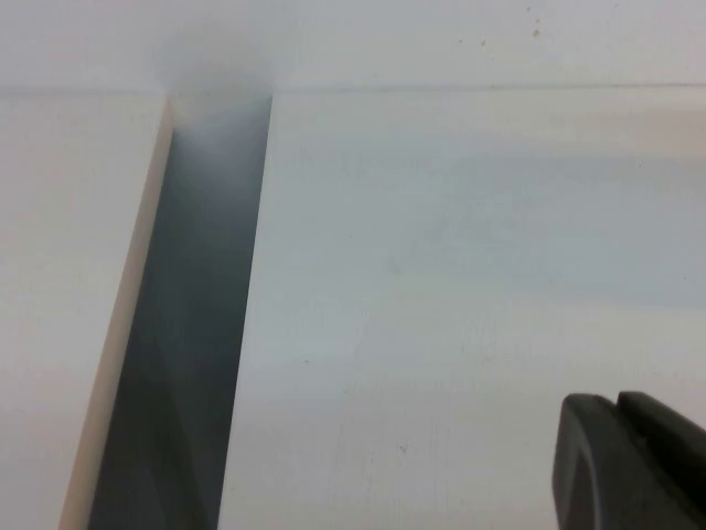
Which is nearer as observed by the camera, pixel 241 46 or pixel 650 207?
pixel 650 207

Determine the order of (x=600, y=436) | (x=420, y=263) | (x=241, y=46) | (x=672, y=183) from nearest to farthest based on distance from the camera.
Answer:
1. (x=600, y=436)
2. (x=420, y=263)
3. (x=672, y=183)
4. (x=241, y=46)

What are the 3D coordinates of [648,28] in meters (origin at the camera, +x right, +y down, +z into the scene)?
(0.240, -0.196, 0.544)

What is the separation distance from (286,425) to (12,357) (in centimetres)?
14.2

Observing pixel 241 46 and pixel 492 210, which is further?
pixel 241 46

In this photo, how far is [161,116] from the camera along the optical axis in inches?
21.11

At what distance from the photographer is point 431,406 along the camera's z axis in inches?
11.76

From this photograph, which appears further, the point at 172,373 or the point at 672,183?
the point at 172,373

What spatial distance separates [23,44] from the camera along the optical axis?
1.772 ft

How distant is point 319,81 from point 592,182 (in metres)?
0.247

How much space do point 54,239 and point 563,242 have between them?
0.993ft

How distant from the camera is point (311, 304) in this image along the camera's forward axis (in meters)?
0.352

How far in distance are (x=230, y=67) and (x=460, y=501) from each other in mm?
424

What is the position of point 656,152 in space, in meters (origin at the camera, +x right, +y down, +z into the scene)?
(0.216, -0.082, 0.475)

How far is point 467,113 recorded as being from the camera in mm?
526

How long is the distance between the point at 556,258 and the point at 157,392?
0.475m

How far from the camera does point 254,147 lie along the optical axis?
0.603 m

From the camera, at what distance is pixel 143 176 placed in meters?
0.460

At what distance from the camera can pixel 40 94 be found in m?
0.560

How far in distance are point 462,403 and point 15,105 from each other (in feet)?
1.466

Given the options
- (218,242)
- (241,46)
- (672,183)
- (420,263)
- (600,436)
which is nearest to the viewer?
(600,436)

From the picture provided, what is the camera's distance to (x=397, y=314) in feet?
1.135

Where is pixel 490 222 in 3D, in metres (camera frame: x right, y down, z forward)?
(0.084, -0.028, 0.410)
